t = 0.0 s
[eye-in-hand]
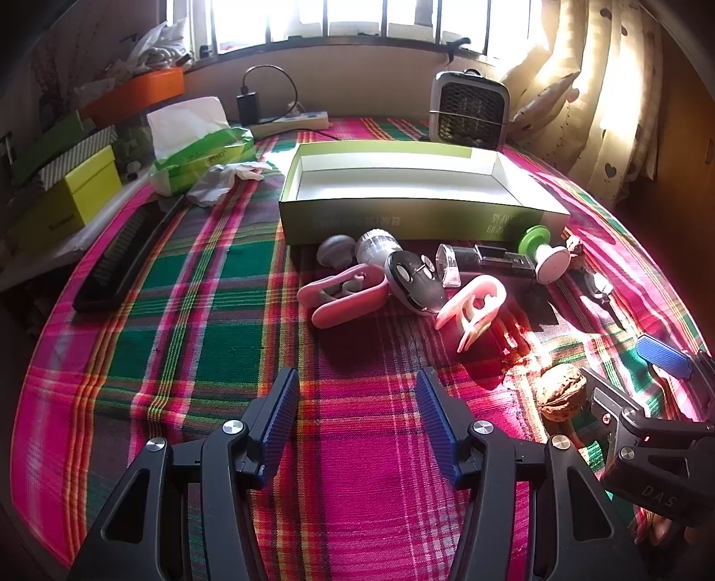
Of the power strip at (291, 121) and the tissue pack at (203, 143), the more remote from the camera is the power strip.
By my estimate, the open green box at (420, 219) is 18.0 centimetres from the camera.
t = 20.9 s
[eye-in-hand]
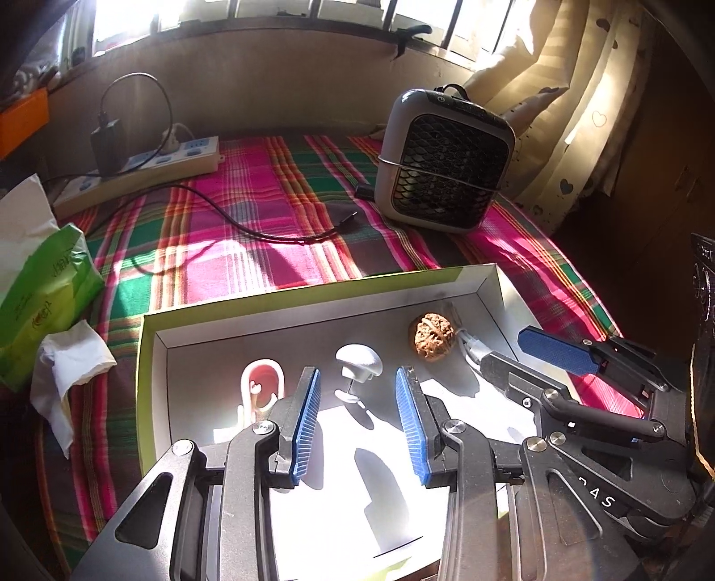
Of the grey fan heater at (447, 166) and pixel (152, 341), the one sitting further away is the grey fan heater at (447, 166).
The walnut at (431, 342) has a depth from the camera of 15.6 centimetres.
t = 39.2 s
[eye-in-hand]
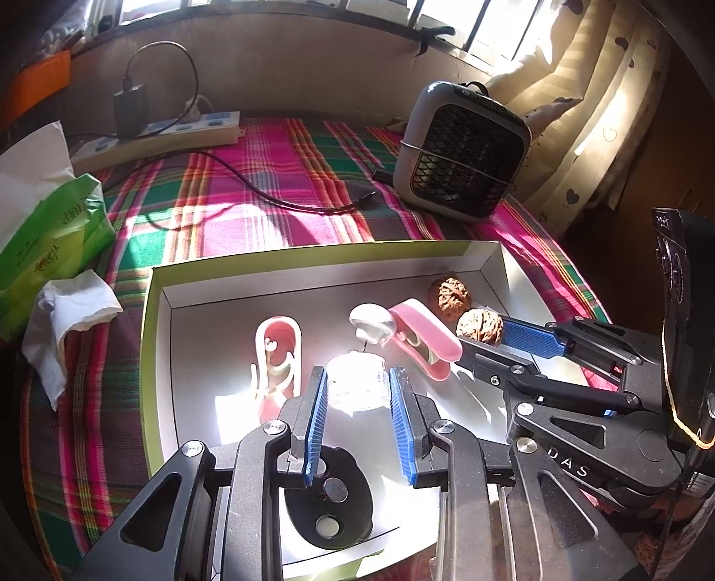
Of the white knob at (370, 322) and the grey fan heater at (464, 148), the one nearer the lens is the white knob.
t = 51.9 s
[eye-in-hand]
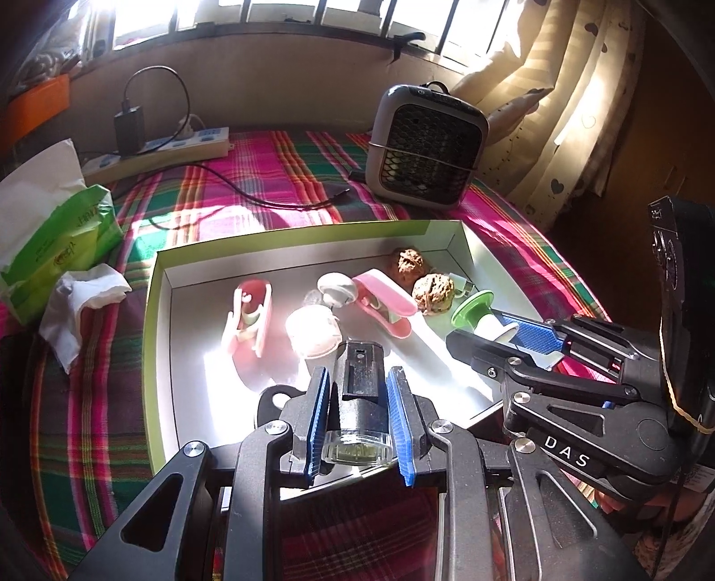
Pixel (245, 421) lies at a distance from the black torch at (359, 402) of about 6.3 centimetres.
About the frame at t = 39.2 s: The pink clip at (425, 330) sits 14.0 centimetres from the camera.
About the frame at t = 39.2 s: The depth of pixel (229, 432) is 10.7 centimetres.
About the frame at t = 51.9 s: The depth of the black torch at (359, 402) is 10.5 centimetres.
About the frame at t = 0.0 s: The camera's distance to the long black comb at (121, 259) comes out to 18.0 centimetres.
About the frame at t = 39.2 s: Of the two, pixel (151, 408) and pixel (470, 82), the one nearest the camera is pixel (151, 408).
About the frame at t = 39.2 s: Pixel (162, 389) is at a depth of 9.7 centimetres.
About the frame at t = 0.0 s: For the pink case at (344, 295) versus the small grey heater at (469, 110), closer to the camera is the pink case.
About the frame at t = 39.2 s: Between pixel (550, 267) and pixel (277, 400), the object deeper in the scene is pixel (550, 267).
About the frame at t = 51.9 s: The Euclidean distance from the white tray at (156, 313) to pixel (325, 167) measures 28.0 centimetres.
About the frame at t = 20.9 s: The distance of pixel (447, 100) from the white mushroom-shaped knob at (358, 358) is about 20.5 centimetres.
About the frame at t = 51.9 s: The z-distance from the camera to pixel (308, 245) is 18.3 centimetres.
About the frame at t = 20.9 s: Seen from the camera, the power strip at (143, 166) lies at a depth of 22.5 centimetres.
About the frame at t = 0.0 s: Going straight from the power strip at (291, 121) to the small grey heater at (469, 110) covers 31.1 centimetres.
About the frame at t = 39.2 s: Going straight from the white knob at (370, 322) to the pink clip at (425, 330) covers 2.9 centimetres.
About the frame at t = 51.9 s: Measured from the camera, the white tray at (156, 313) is 12.1 centimetres away.
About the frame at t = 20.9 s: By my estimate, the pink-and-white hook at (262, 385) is 12.4 centimetres from the camera.
